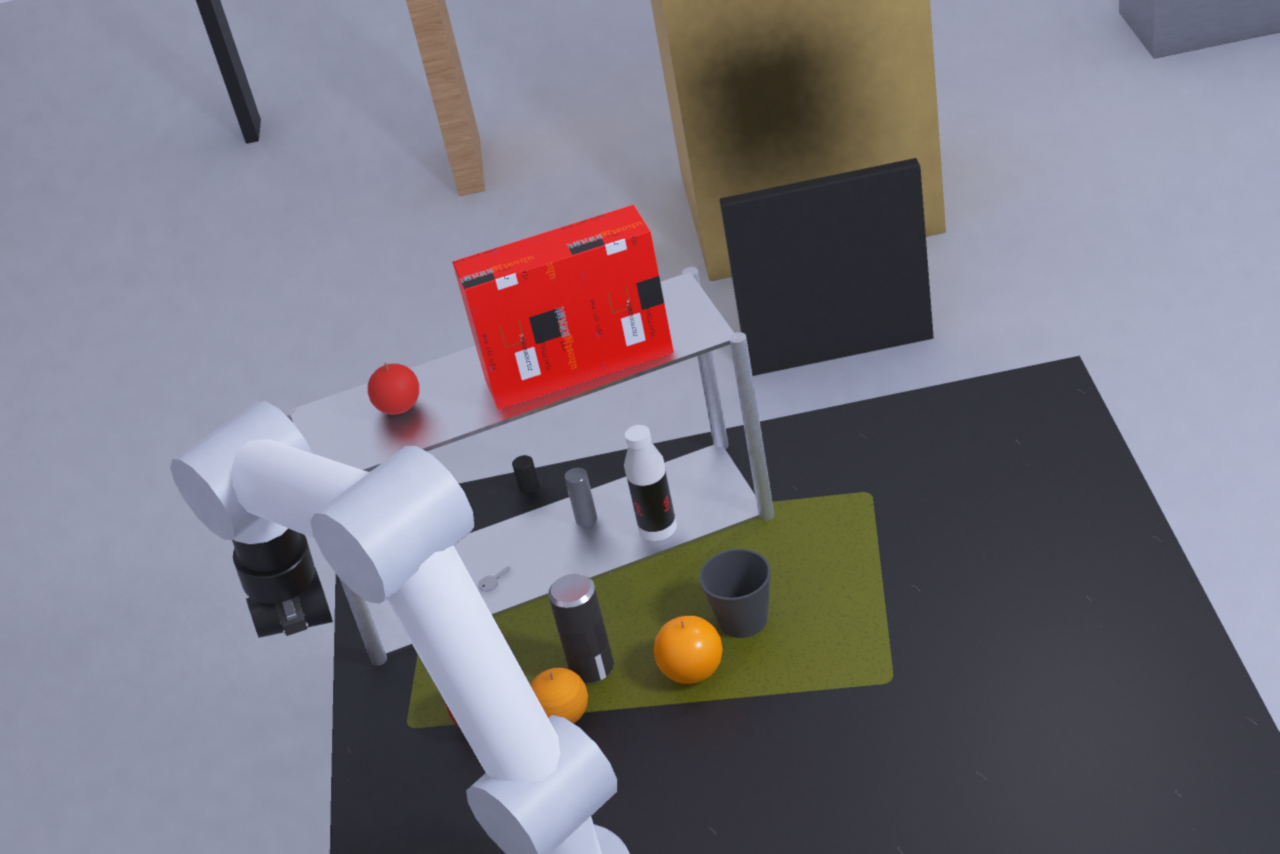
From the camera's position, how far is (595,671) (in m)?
2.062

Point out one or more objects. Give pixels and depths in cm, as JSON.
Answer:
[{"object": "cylinder", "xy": [580, 497], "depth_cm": 224.7}]

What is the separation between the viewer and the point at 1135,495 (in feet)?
7.115

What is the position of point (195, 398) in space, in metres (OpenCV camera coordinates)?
(-1.061, -0.068, 4.283)

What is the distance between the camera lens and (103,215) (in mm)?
5043

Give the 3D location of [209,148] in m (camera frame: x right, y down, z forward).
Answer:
(-1.259, -0.814, 5.245)

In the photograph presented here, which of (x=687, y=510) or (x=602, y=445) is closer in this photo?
(x=687, y=510)

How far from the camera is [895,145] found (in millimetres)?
4127

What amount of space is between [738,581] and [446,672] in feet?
1.807

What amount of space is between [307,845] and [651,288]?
1587 millimetres

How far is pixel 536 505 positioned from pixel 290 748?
125.1 centimetres

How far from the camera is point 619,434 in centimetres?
391.4

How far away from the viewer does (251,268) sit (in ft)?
15.402

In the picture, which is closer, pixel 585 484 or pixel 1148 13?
pixel 585 484

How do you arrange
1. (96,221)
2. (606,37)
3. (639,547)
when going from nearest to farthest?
(639,547) → (96,221) → (606,37)

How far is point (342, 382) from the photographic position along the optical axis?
423.4cm

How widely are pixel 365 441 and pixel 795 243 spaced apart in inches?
74.96

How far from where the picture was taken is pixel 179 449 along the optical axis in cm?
413.7
